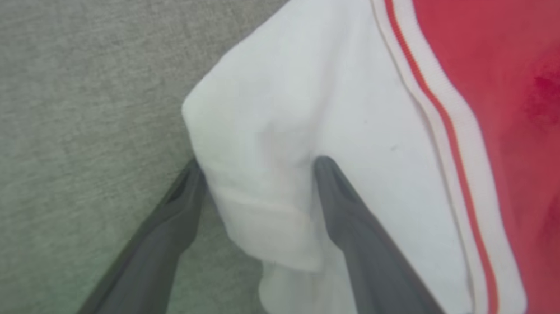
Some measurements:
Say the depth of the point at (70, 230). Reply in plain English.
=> Depth: 88 mm.
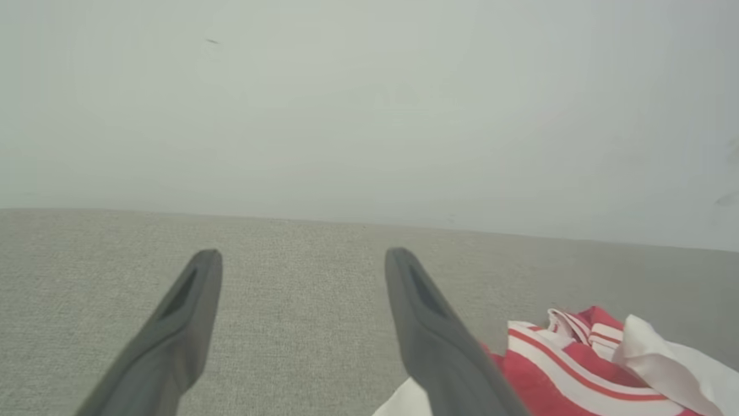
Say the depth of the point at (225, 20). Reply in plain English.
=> Depth: 493 mm.
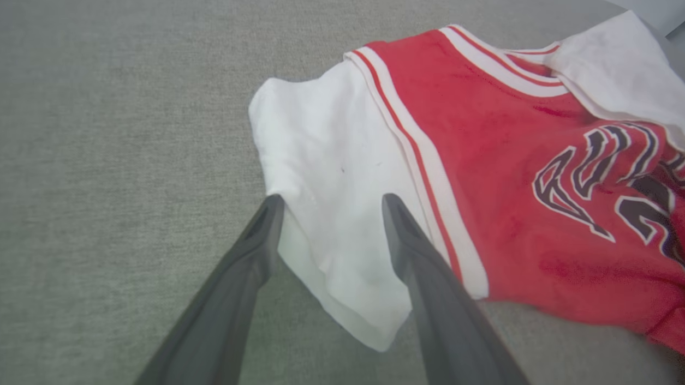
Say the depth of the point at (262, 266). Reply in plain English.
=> Depth: 80 mm.
